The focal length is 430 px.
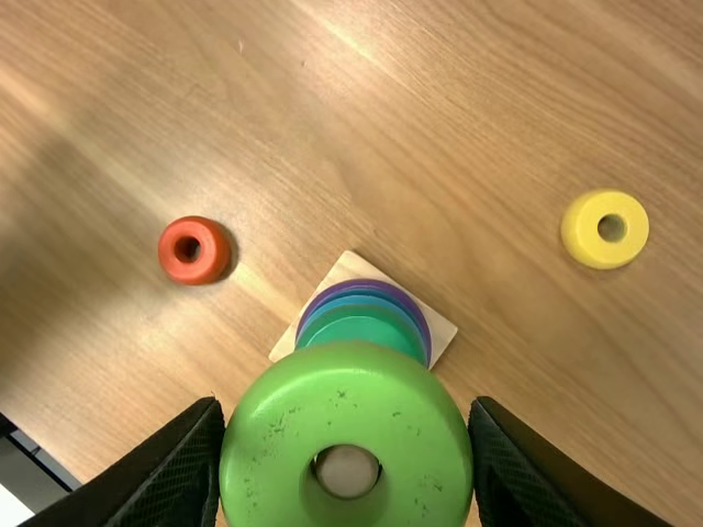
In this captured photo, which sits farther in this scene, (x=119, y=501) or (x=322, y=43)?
(x=322, y=43)

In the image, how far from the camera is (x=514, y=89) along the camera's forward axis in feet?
0.890

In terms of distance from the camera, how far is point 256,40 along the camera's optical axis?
28.0cm

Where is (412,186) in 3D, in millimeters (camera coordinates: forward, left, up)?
(276, -44, 51)

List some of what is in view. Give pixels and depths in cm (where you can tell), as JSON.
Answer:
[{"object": "peg", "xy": [347, 472], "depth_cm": 8.7}, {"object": "light green ring", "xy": [275, 438]}]

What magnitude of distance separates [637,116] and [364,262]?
0.198 meters

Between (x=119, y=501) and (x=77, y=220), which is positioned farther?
(x=77, y=220)

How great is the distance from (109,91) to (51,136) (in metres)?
0.051

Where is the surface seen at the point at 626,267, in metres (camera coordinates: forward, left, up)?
(0.269, -0.180, -0.001)

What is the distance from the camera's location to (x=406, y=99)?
27.5 cm

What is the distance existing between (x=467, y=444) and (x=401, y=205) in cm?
20.7

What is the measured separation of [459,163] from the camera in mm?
274

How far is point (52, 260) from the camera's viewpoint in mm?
288

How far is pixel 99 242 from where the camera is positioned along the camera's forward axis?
28.6 centimetres

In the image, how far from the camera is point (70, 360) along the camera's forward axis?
11.35 inches

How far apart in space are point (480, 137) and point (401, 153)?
0.051 metres

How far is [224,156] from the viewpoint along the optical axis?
282 mm
